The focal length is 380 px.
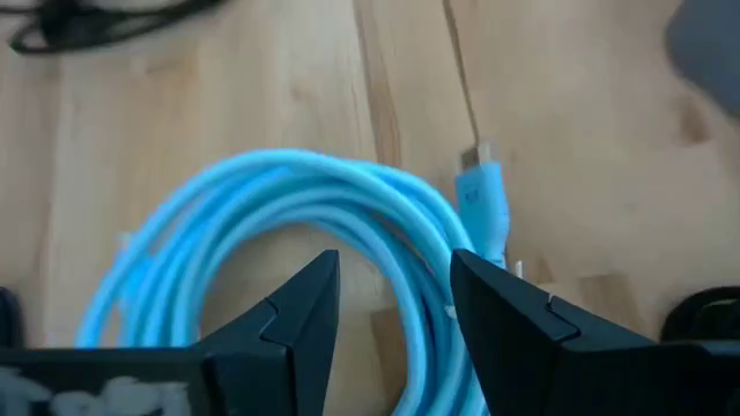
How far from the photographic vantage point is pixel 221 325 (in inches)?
6.55

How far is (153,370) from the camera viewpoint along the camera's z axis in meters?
0.035

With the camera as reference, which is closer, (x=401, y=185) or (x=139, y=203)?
(x=401, y=185)

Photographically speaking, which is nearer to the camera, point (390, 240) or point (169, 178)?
point (390, 240)

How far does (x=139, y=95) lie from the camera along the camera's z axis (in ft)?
0.672

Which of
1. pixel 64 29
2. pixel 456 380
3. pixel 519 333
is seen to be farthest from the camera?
pixel 64 29

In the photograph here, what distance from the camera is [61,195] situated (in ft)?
0.655

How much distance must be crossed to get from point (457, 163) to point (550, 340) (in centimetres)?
10.7

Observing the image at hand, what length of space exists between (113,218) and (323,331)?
164mm

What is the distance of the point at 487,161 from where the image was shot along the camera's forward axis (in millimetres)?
159

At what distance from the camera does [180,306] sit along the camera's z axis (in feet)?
0.507

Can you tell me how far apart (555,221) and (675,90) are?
0.239 feet

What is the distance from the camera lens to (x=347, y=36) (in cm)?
18.8

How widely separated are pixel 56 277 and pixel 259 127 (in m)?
0.128

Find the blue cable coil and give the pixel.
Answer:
[312,220]

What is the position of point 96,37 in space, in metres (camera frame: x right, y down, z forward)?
(-0.160, -0.100, 0.219)

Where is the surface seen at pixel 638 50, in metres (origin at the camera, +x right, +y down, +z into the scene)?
(0.114, -0.067, 0.158)

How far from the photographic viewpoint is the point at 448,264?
0.458ft
